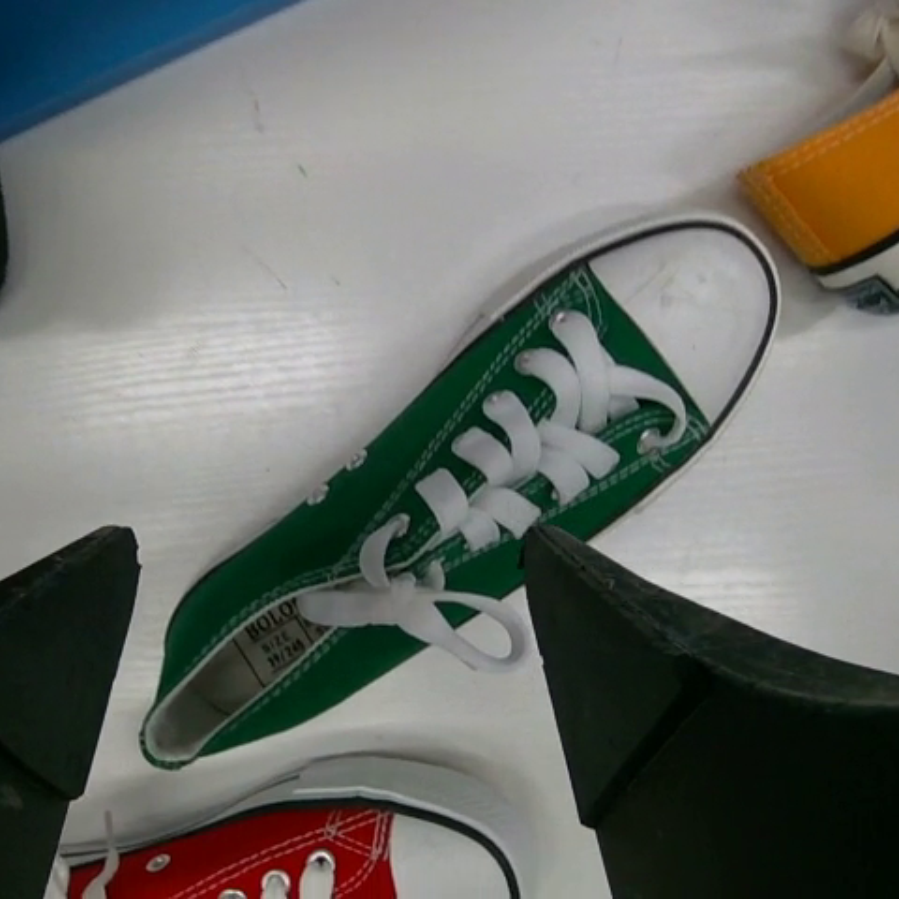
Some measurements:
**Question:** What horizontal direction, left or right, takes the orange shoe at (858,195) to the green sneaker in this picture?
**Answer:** Left.

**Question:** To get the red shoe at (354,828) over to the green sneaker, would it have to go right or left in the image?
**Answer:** Right.

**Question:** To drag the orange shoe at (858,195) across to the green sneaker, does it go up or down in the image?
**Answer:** Down.

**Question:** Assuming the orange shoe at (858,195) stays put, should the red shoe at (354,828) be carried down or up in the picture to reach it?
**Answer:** Up.

